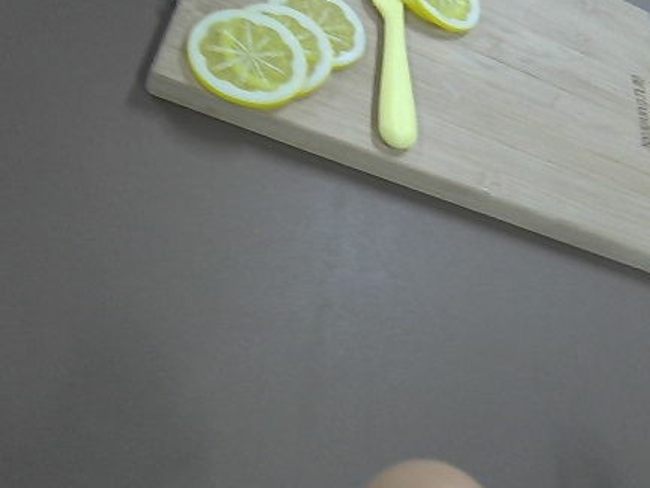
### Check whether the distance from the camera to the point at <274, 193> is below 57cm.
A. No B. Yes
B.

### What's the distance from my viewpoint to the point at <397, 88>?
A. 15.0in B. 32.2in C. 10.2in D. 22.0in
A.

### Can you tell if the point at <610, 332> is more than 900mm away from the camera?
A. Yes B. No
B.

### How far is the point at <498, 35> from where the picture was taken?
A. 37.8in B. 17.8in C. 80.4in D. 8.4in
B.

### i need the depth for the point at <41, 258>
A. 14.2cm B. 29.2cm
B.

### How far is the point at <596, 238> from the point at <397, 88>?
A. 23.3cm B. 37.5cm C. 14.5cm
C.

